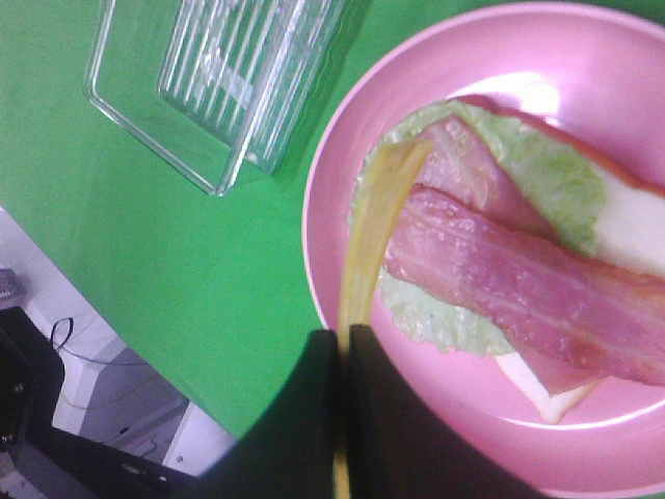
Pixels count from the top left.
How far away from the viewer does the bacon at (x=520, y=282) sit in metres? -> The camera sees the bacon at (x=520, y=282) at a depth of 0.219 m.
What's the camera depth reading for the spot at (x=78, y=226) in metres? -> The image puts the spot at (x=78, y=226) at a depth of 0.457 m.
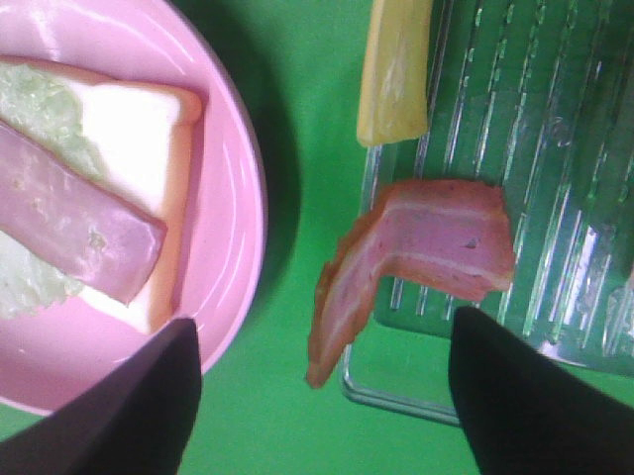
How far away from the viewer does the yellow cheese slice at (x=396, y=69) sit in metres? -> The camera sees the yellow cheese slice at (x=396, y=69) at a depth of 0.150 m.
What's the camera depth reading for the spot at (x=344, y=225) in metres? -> The image puts the spot at (x=344, y=225) at a depth of 0.218 m.
